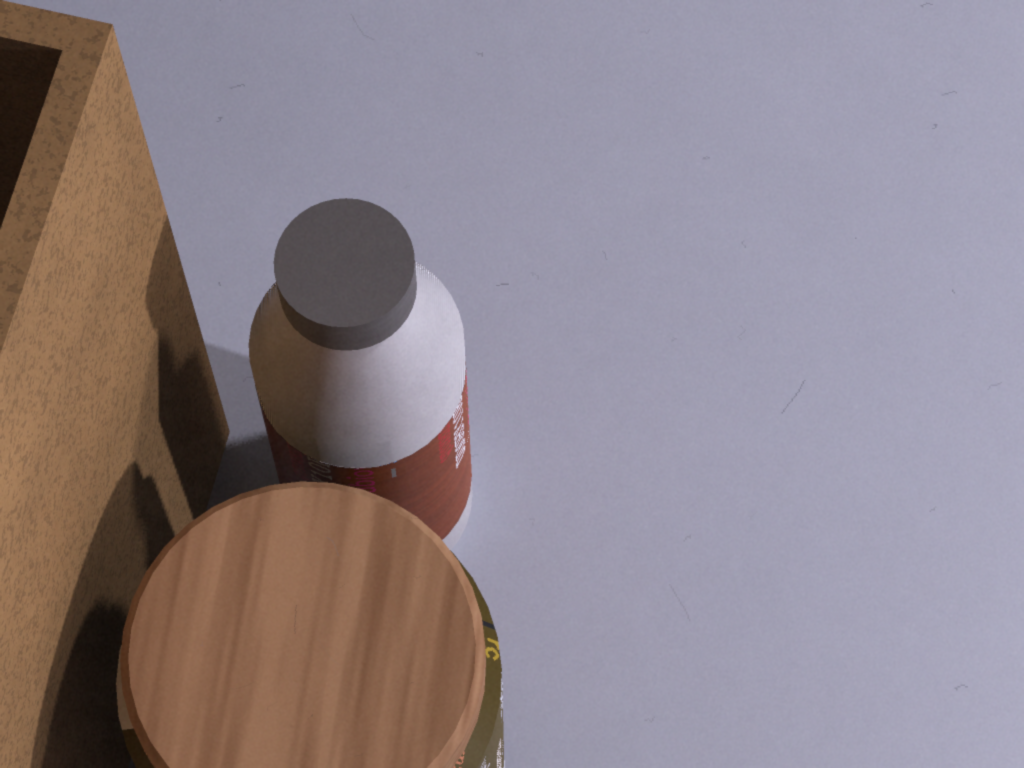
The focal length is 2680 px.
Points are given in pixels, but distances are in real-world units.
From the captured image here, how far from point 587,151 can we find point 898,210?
87 mm

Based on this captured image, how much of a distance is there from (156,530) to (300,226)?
0.113m

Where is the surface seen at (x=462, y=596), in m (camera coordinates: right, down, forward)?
(-0.011, 0.045, 0.571)

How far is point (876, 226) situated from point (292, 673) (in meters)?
0.248

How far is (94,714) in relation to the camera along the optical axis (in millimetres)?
628

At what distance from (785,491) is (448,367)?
0.139 m

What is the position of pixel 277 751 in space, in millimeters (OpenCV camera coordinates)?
(-49, 77, 559)

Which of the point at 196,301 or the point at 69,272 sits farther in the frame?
the point at 196,301

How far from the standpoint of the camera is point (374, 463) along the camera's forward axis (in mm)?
613

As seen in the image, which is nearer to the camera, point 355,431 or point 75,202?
point 75,202

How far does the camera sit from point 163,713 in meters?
0.562

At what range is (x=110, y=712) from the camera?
0.645 m

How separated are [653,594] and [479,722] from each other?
0.419ft

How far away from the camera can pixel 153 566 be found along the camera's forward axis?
575 millimetres

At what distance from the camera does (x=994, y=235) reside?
0.734 m

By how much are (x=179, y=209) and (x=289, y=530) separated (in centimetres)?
18.5

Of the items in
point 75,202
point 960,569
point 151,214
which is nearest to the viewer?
point 75,202

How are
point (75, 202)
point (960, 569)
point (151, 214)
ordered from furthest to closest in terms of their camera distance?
point (960, 569), point (151, 214), point (75, 202)

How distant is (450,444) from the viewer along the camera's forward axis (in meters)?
0.633

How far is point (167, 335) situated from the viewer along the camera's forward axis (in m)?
0.615

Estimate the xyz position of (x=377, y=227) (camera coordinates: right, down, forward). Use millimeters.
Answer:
(-29, -33, 571)

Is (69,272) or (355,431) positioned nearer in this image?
(69,272)

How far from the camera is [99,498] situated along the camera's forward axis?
0.585 m
